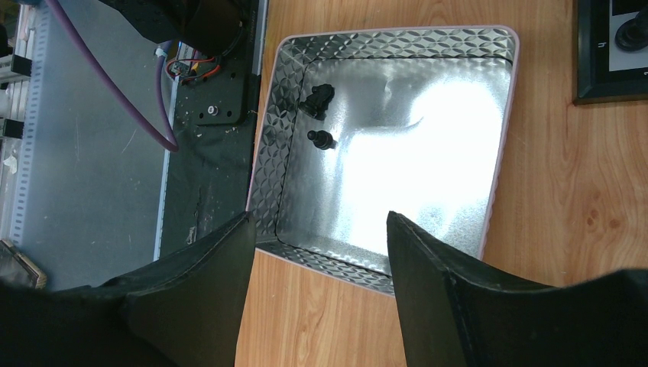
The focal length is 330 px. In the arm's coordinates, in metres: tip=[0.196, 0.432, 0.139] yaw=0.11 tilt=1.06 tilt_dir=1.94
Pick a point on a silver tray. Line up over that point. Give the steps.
Silver tray: pixel (398, 50)
Where the gripper would land: (381, 222)
Gap right in the image ≈ 0.023 m
Gap up in the image ≈ 0.128 m
Image right, in the arm's axes = (cos(yaw), sin(yaw)) = (cos(0.11), sin(0.11)) = (0.994, 0.110)
Image up, in the arm's axes = (-sin(yaw), cos(yaw)) = (-0.110, 0.994)
Move = gap right · image right + gap up · image up = 0.023 · (0.994, 0.110) + 0.128 · (-0.110, 0.994) = (0.009, 0.130) m
Target = tip + move = (0.196, 0.432) + (0.009, 0.130) = (0.205, 0.562) m
Length of the move = √(0.009² + 0.130²) = 0.130 m
Lined up already (within 0.02 m)? 0.130 ≥ 0.02, so no
